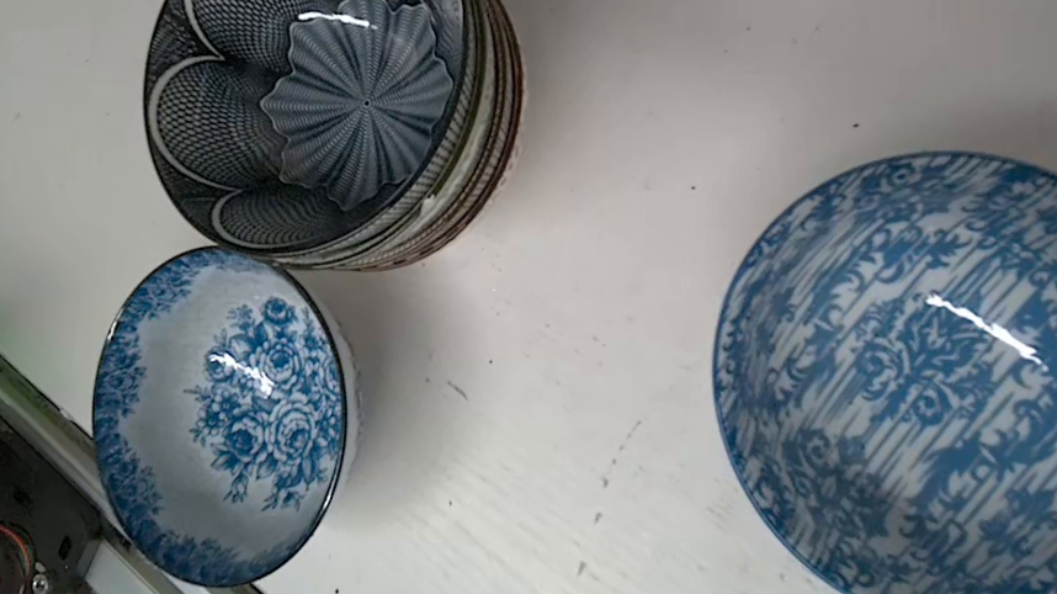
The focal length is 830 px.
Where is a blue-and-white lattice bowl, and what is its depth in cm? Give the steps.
Pixel: (228, 376)
Endpoints: (99, 362), (341, 477)
Apparent size = √((341 - 99)² + (477 - 362)²) = 268 px
Physical size ≈ 10.7 cm
Depth = focal length × physical size / apparent size = 830 × 10.7 / 268 = 33.1 cm
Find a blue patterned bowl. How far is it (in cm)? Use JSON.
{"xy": [967, 381], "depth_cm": 25.6}
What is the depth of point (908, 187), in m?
0.235
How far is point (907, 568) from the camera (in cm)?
23.1
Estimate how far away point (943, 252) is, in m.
0.254
